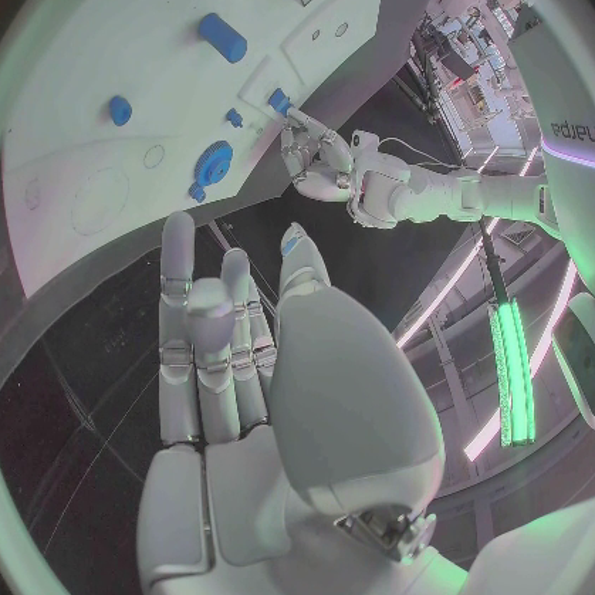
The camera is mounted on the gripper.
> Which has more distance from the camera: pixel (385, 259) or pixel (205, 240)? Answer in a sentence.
In this photo, of pixel (205, 240) and pixel (385, 259), the more distant one is pixel (385, 259).
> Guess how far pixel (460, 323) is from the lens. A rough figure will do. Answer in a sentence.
Looking through the camera, pixel (460, 323) is about 225 cm away.
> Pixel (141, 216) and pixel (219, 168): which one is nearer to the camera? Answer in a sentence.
For pixel (141, 216) versus pixel (219, 168), closer to the camera is pixel (141, 216).
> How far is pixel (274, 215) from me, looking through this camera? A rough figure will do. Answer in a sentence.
The scene depth at pixel (274, 215) is 101 cm.
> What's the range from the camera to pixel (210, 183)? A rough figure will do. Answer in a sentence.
The range from the camera to pixel (210, 183) is 25 cm.
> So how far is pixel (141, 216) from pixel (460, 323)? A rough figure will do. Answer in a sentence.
Taking depth into account, pixel (141, 216) and pixel (460, 323) are 340 cm apart.
